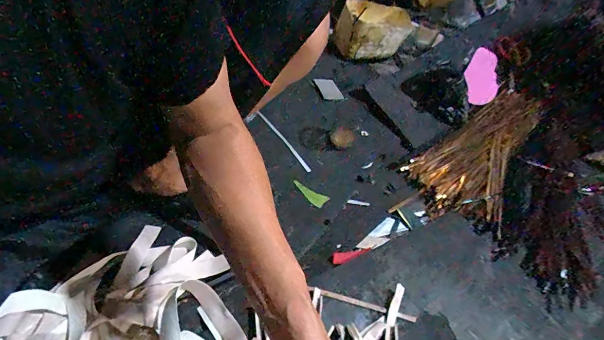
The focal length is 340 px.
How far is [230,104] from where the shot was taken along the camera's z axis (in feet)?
1.16

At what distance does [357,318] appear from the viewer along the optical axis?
0.53m

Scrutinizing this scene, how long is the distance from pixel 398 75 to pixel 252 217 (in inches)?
32.50

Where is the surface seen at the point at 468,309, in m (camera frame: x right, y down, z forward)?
(0.268, 0.226, 0.574)

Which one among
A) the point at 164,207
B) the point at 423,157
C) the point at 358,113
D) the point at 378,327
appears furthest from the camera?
the point at 358,113

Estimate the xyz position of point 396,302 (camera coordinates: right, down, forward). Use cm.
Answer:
(14.9, 20.9, 55.5)

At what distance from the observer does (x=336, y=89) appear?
2.861 ft

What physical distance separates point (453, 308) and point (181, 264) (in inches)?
17.56

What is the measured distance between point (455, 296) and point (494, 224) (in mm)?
177

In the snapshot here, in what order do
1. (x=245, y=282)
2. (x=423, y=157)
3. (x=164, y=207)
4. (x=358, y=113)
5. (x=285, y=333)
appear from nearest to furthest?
(x=285, y=333)
(x=245, y=282)
(x=164, y=207)
(x=423, y=157)
(x=358, y=113)

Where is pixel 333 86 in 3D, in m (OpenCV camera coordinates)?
(0.079, -0.213, 0.877)

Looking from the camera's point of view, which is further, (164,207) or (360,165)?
(360,165)

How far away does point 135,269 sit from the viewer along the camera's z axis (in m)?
0.52

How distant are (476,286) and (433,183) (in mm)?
213

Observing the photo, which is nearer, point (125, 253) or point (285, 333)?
point (285, 333)

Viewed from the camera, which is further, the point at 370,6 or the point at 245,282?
the point at 370,6

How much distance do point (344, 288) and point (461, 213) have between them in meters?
0.30

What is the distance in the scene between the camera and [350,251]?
62.7cm

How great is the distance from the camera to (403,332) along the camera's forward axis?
545mm

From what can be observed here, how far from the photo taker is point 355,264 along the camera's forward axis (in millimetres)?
608

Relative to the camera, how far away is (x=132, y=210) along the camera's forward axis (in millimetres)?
584

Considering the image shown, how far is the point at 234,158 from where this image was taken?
351 mm

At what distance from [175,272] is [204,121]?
308mm
